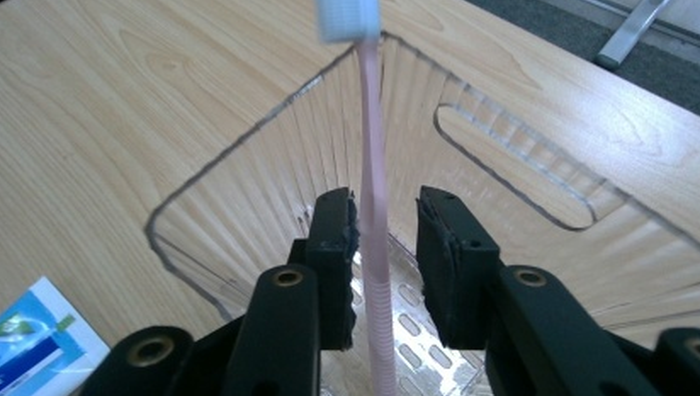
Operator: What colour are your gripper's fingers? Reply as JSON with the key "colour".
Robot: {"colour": "black"}
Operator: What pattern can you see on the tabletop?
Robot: Wood grain
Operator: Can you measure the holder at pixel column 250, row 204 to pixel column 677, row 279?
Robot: 23.3 cm.
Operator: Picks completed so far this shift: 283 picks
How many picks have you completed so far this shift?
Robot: 283 picks
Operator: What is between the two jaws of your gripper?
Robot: A toothbrush
